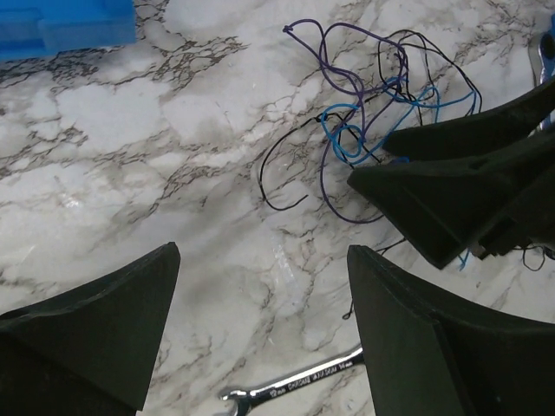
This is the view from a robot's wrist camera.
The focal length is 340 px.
1. To end up at the blue bin at [37, 28], should the longer wrench at [247, 399] be nudged left or right?
A. left
B. right
A
2. To get the blue bin at [37, 28] to the longer wrench at [247, 399], which way does it have to go in the frame: down or up?
A. down
B. up
A
3. So to get the longer wrench at [247, 399] to the blue bin at [37, 28], are we moving it closer to the camera or farther from the camera?
A. closer
B. farther
A
